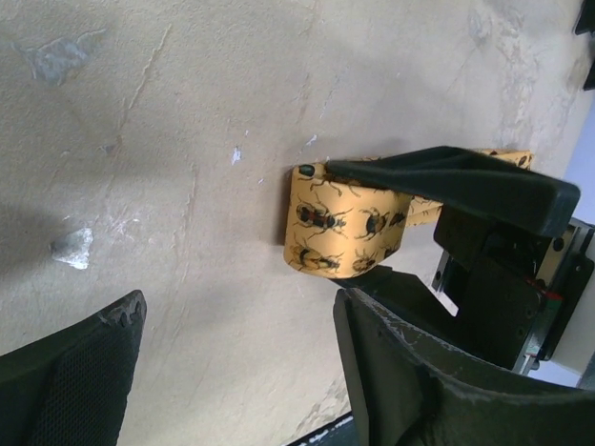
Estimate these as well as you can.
How much distance separates the camera from the surface at (126, 208)? Don't use digits.
seventeen centimetres
Tell which is farther away: the surface at (62, 118) or the surface at (573, 119).
the surface at (573, 119)
Next, the distance between the surface at (126, 208) and the surface at (264, 277). Don't use digits.
ten centimetres
